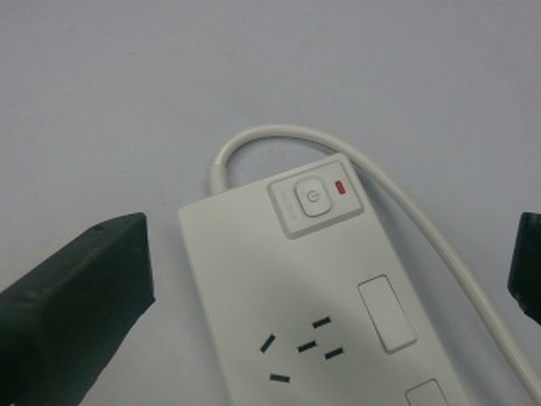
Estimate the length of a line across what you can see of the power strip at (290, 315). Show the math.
Real size ≈ 8.2 cm
Opposite edges: (214, 342), (405, 277)
Size in the image = √((405 − 214)² + (342 − 277)²) = 202 px
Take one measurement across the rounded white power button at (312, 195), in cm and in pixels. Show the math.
Real size ≈ 1.8 cm
Opposite edges: (304, 178), (321, 214)
Size in the image = √((321 − 304)² + (214 − 178)²) = 40 px
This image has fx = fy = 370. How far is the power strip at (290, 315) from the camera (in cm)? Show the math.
Depth = focal length × real size / size in the image = 370 × 8.2 / 202 = 15.0 cm
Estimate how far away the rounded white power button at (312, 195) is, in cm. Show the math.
Depth = focal length × real size / size in the image = 370 × 1.8 / 40 = 16.6 cm
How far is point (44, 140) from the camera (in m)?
0.20
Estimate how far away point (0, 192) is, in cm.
19.2
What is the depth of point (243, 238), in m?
0.16
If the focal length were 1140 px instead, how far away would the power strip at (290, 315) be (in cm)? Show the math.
Depth = focal length × real size / size in the image = 1140 × 8.2 / 202 = 46.3 cm
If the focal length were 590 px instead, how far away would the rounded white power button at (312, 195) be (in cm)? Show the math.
Depth = focal length × real size / size in the image = 590 × 1.8 / 40 = 26.6 cm
